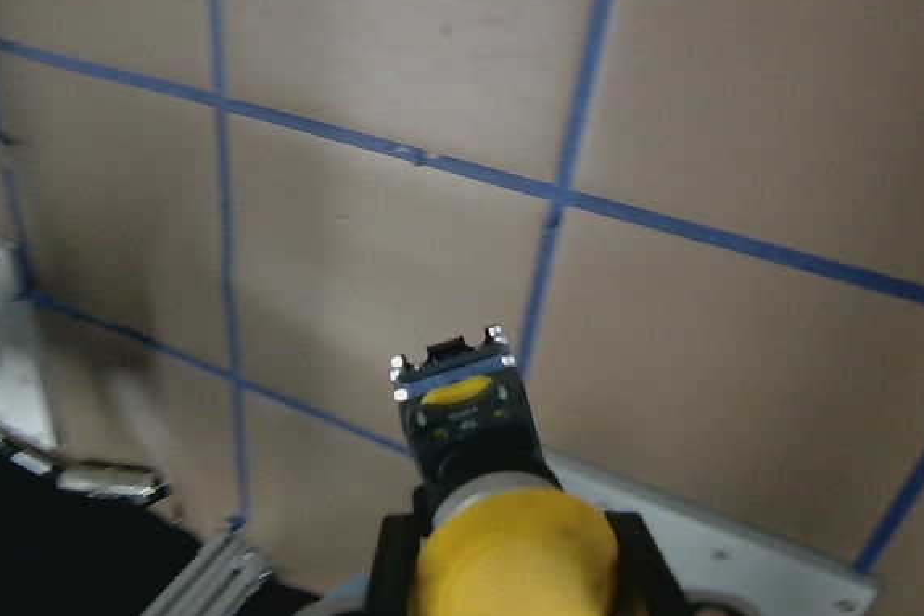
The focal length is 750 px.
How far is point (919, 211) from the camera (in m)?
0.359
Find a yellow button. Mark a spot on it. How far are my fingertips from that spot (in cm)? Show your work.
Where the fingertips would meet: at (510, 558), depth ~ 16.0 cm
Yellow button: at (514, 586), depth ~ 13.4 cm
Ahead = object depth - fingertip depth = 13.4 - 16.0 = -2.6 cm
Right of the fingertips ~ -0.1 cm
Down from the fingertips ~ -0.4 cm
Distance = sqrt(ahead**2 + right**2 + down**2) = sqrt((-2.6)**2 + (-0.1)**2 + (-0.4)**2) = 2.6 cm
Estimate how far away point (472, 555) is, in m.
0.133
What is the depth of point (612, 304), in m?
0.456
